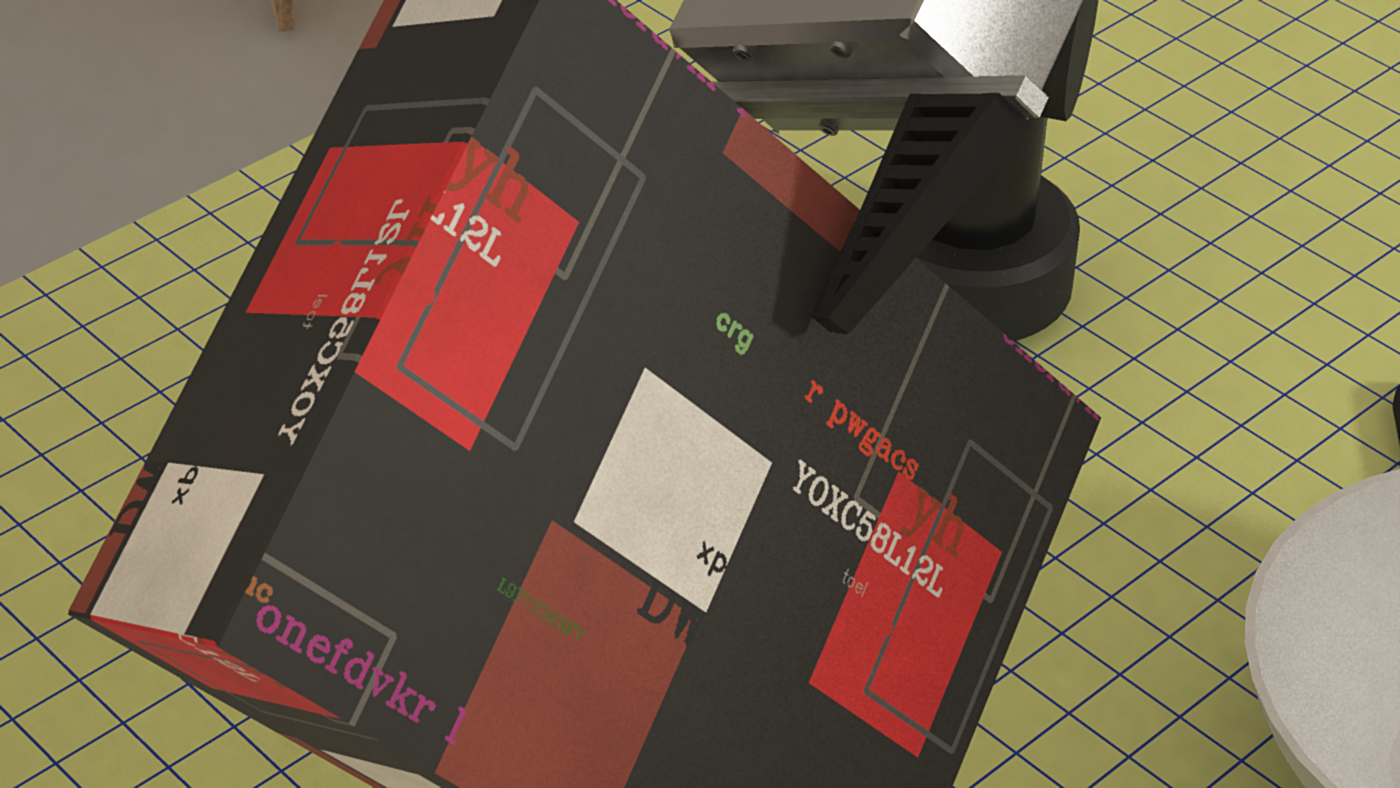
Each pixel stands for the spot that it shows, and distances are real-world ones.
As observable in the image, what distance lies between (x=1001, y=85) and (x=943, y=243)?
38.7cm

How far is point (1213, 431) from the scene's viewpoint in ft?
3.143

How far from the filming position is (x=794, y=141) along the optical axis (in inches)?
42.71

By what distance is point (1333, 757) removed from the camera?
2.721ft

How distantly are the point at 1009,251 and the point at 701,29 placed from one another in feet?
1.128

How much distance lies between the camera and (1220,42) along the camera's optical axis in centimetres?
114.0

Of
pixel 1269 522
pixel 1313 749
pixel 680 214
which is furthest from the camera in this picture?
pixel 1269 522

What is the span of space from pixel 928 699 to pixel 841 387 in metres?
0.078

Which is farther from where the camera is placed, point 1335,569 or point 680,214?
point 1335,569

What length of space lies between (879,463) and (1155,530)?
0.321 metres

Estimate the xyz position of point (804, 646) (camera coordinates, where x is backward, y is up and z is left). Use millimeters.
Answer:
(-608, -56, -23)

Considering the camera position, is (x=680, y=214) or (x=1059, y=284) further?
(x=1059, y=284)

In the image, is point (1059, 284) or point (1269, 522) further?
point (1059, 284)

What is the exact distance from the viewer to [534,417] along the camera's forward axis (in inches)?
21.92

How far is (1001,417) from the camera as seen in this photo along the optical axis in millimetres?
647

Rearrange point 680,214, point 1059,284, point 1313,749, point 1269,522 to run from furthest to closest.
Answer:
point 1059,284
point 1269,522
point 1313,749
point 680,214

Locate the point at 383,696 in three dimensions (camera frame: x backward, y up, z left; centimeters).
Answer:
(-53.6, -5.9, 6.2)

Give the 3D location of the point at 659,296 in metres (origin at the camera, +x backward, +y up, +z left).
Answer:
(-0.577, 0.020, 0.009)

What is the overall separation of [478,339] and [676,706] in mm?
95

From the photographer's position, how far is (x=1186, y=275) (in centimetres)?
102.3

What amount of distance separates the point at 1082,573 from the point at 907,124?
0.331 metres

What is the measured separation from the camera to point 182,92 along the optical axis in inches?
88.46

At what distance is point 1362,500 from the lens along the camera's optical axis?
0.856 metres
